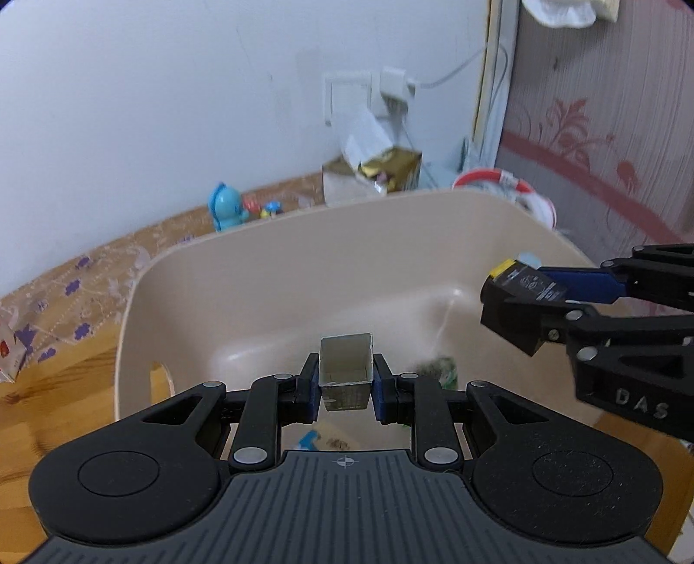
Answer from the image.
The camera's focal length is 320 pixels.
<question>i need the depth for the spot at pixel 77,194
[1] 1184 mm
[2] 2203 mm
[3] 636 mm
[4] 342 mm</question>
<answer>[4]</answer>
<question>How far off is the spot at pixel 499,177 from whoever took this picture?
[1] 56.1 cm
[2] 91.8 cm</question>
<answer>[1]</answer>
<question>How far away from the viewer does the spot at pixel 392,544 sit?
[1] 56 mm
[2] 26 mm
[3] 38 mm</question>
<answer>[3]</answer>
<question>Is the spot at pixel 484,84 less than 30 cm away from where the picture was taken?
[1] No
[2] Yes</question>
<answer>[1]</answer>
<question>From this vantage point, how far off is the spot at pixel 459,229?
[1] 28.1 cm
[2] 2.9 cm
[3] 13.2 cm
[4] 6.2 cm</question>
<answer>[1]</answer>
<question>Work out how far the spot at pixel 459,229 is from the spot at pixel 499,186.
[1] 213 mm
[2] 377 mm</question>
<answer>[2]</answer>
